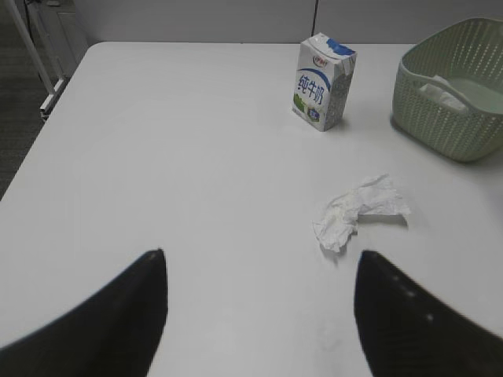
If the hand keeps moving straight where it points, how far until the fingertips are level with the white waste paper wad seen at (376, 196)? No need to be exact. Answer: around 30 centimeters
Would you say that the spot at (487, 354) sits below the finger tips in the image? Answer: yes
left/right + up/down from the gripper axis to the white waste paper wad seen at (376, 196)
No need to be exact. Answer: right 13 centimeters; down 10 centimeters
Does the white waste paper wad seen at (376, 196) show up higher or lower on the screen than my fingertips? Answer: higher
